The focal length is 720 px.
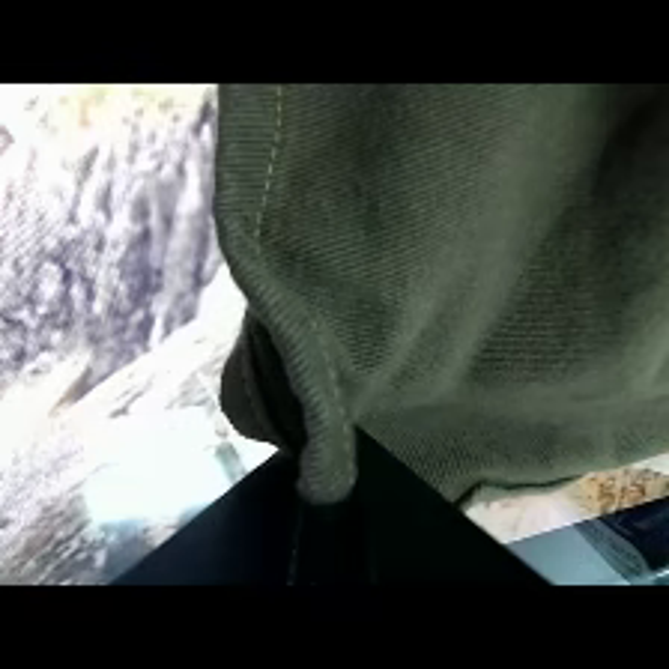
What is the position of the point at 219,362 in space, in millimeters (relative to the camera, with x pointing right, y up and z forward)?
(-26, -5, 202)

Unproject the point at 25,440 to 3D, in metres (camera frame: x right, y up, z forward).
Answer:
(-0.076, -0.025, 0.191)

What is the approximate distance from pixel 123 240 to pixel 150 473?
70mm

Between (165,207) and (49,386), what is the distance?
2.21 inches

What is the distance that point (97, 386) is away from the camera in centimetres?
19.2

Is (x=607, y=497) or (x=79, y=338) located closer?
(x=79, y=338)

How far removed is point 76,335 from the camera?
0.185 metres

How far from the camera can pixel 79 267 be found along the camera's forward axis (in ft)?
0.586

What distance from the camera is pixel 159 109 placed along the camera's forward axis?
0.171m

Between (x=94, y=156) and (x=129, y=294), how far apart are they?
0.036 meters

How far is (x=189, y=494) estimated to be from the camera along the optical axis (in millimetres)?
218

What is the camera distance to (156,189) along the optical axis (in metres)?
0.178

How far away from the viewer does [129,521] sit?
0.700ft

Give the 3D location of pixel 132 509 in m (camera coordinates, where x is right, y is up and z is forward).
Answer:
(-0.053, -0.048, 0.212)

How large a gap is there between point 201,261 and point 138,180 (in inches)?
1.03

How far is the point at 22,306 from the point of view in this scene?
177 mm

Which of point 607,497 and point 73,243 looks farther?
point 607,497

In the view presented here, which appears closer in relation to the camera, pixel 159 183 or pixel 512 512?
pixel 159 183

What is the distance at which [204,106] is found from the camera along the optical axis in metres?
0.174
